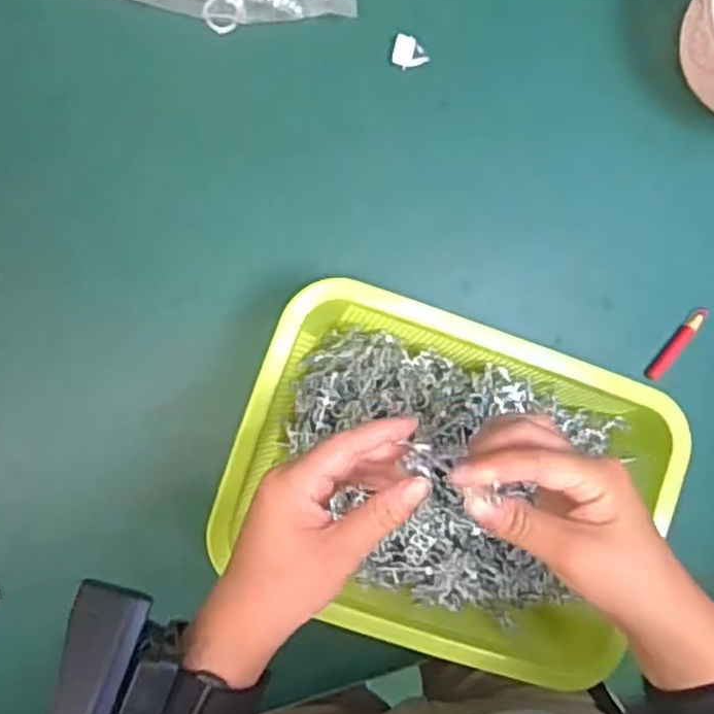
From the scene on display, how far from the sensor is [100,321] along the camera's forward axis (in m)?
0.523

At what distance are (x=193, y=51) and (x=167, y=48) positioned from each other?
0.056 feet

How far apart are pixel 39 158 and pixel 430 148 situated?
266 mm

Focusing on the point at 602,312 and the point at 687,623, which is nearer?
the point at 687,623

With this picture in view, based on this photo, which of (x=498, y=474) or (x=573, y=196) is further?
(x=573, y=196)

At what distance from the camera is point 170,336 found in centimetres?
53.0

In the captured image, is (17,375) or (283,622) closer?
(283,622)

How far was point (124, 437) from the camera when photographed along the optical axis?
522 millimetres

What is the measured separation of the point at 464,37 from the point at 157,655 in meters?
0.429

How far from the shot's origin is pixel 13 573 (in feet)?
1.610

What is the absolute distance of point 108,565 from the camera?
19.93 inches

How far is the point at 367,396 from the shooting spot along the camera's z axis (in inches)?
19.27

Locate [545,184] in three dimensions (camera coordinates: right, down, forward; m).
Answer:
(0.134, -0.123, 0.529)

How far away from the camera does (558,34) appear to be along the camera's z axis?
52.1cm

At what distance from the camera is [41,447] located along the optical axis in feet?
1.668

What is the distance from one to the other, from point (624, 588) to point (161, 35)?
0.434 meters

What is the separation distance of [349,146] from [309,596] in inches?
12.34

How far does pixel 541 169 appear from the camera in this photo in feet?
1.733

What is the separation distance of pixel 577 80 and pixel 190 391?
0.352 metres

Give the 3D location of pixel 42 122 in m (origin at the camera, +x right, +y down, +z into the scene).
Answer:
(-0.211, -0.158, 0.498)

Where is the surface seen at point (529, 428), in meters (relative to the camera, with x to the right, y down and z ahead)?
(0.080, 0.033, 0.347)
